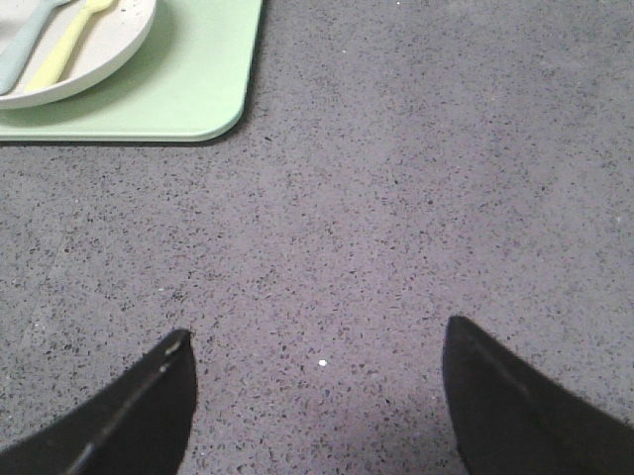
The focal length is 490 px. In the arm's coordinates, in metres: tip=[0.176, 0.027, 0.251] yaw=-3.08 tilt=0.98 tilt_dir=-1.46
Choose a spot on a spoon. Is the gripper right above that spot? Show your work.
Spoon: at (16, 53)
Where the gripper would land: (353, 466)
Gap right in the image ≈ -0.268 m
Gap up in the image ≈ 0.327 m
Image right, in the arm's axes = (cos(yaw), sin(yaw)) = (cos(-3.08), sin(-3.08)) = (-0.998, -0.062)
Image up, in the arm's axes = (-sin(yaw), cos(yaw)) = (0.062, -0.998)
Move = gap right * image right + gap up * image up = -0.268 * (-0.998, -0.062) + 0.327 * (0.062, -0.998) = (0.288, -0.310) m
New position = tip + move = (0.176, 0.027) + (0.288, -0.310) = (0.464, -0.283) m
Distance to move = sqrt(0.288^2 + (-0.310)^2) = 0.423 m
Lined up (within 0.02 m)? 0.423 >= 0.02, so no
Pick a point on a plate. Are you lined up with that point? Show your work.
Plate: at (115, 32)
Where the gripper would land: (353, 466)
Gap right in the image ≈ -0.186 m
Gap up in the image ≈ 0.349 m
Image right, in the arm's axes = (cos(yaw), sin(yaw)) = (cos(-3.08), sin(-3.08)) = (-0.998, -0.062)
Image up, in the arm's axes = (-sin(yaw), cos(yaw)) = (0.062, -0.998)
Move = gap right * image right + gap up * image up = -0.186 * (-0.998, -0.062) + 0.349 * (0.062, -0.998) = (0.207, -0.337) m
New position = tip + move = (0.176, 0.027) + (0.207, -0.337) = (0.383, -0.310) m
Distance to move = sqrt(0.207^2 + (-0.337)^2) = 0.395 m
Lined up (within 0.02 m)? 0.395 >= 0.02, so no
